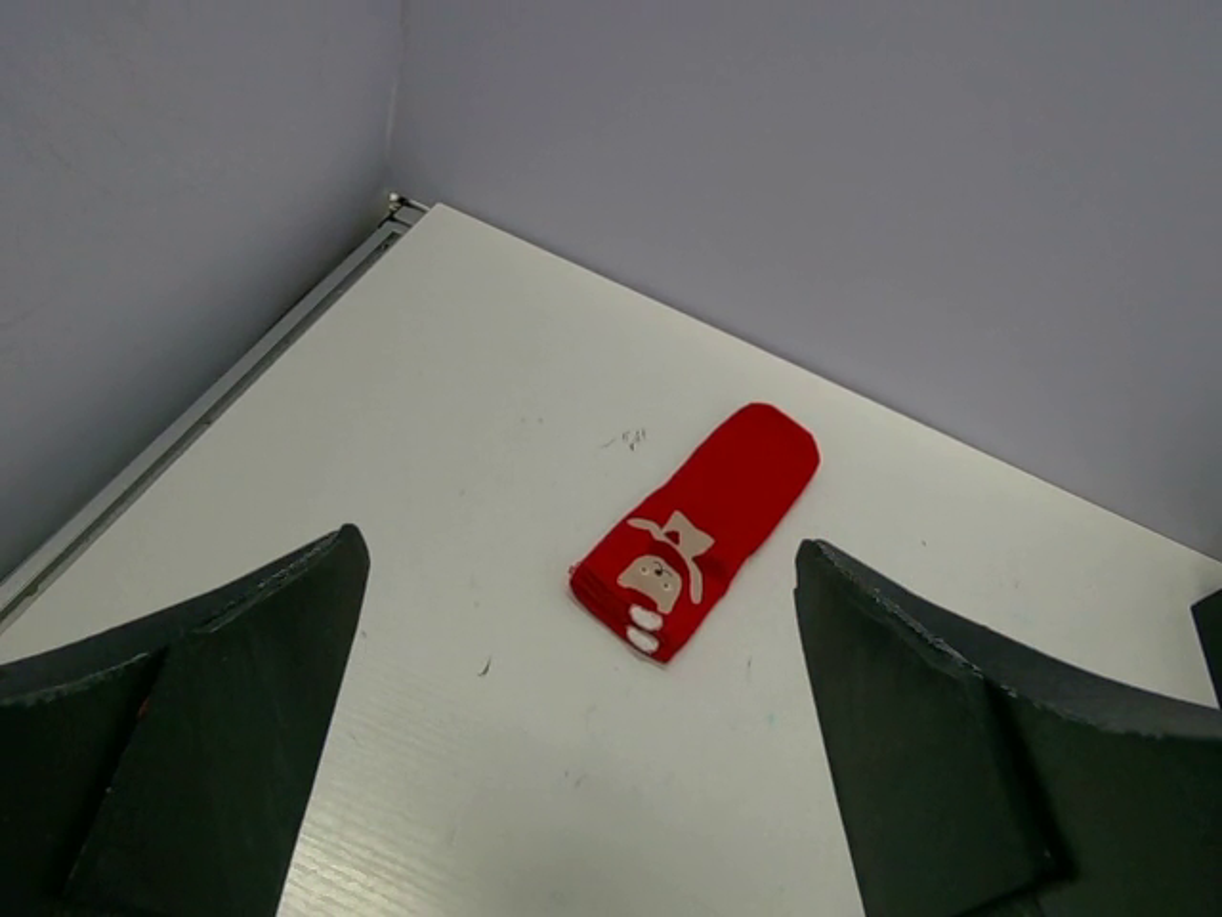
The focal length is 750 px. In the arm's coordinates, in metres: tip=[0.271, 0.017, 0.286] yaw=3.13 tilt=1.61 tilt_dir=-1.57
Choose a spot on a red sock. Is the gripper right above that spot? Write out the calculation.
Red sock: at (659, 572)
Spot straight below the gripper: (412, 875)
Offset right in the image ≈ 0.122 m
Offset up in the image ≈ 0.185 m
Image right, in the arm's axes = (cos(yaw), sin(yaw)) = (cos(3.13), sin(3.13)) = (-1.000, 0.012)
Image up, in the arm's axes = (-sin(yaw), cos(yaw)) = (-0.012, -1.000)
Move = offset right * image right + offset up * image up = 0.122 * (-1.000, 0.012) + 0.185 * (-0.012, -1.000) = (-0.124, -0.184) m
Goal = tip + move = (0.271, 0.017) + (-0.124, -0.184) = (0.147, -0.167) m
Distance to move = sqrt((-0.124)^2 + (-0.184)^2) = 0.222 m
Lined up (within 0.02 m)? 0.222 >= 0.02, so no
